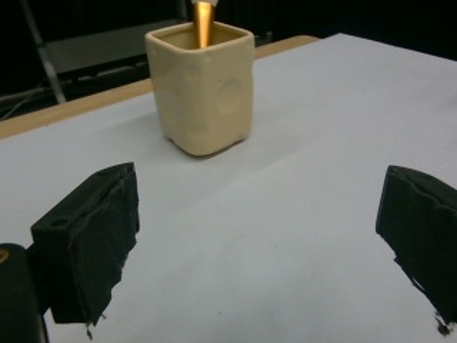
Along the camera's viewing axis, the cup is 26.3 centimetres out.
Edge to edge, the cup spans 9.9 centimetres.
